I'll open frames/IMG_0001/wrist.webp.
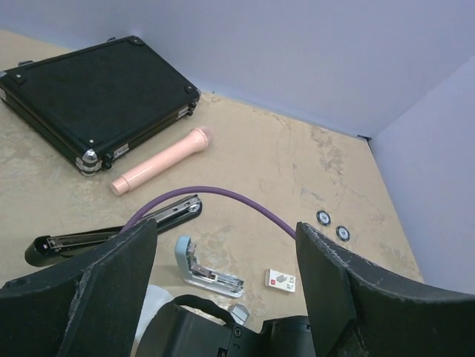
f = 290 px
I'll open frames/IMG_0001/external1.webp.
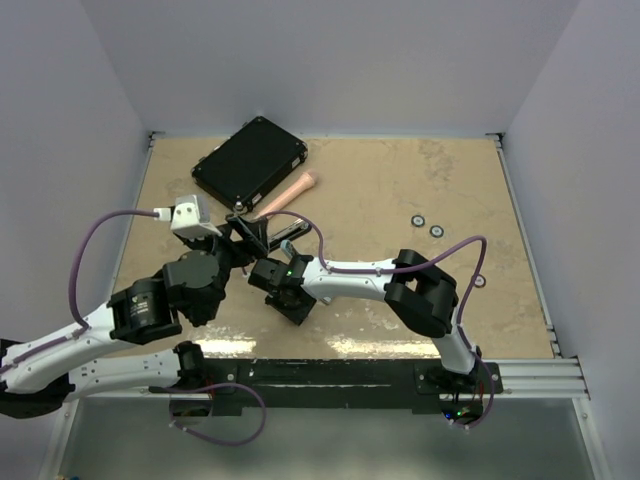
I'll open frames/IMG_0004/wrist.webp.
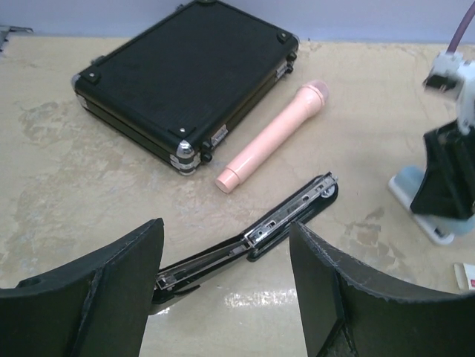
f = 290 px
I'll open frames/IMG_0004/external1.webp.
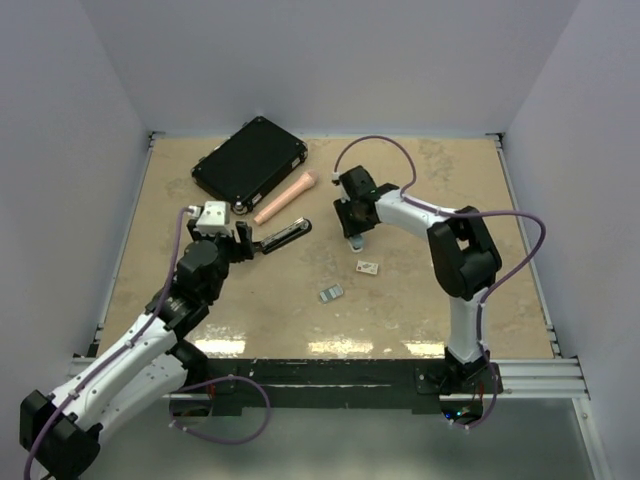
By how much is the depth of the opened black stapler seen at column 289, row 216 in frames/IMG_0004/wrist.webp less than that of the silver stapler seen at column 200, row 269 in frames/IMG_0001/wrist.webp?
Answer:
10.5cm
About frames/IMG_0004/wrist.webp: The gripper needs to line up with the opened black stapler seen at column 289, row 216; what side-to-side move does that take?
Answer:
6.5cm right
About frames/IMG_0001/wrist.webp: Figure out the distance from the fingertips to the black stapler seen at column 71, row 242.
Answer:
27.8cm
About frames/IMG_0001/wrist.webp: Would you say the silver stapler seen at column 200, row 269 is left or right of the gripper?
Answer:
Left
